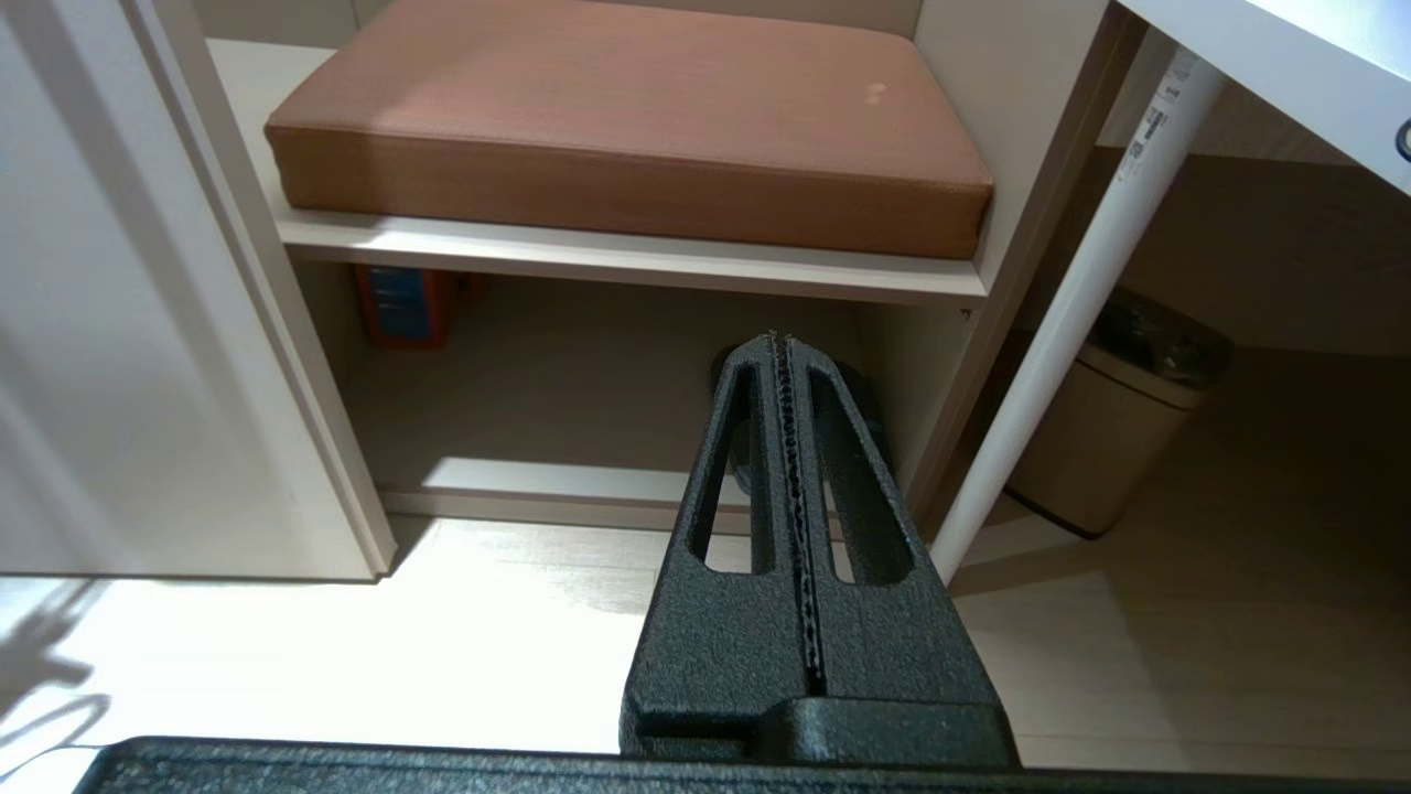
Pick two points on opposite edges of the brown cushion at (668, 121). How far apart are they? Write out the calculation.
Physical size ≈ 65.6 cm
Edges: (294, 92), (971, 145)
Apparent size = √((971 − 294)² + (145 − 92)²) = 679 px
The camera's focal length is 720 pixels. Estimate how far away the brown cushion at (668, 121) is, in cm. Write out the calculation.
Distance = focal length × physical size / apparent size = 720 × 65.6 / 679 = 69.6 cm
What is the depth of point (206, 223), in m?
0.546
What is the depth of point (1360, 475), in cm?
113.3
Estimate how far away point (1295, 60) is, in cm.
32.8
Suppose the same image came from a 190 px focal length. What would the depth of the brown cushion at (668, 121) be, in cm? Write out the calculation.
Distance = focal length × physical size / apparent size = 190 × 65.6 / 679 = 18.4 cm
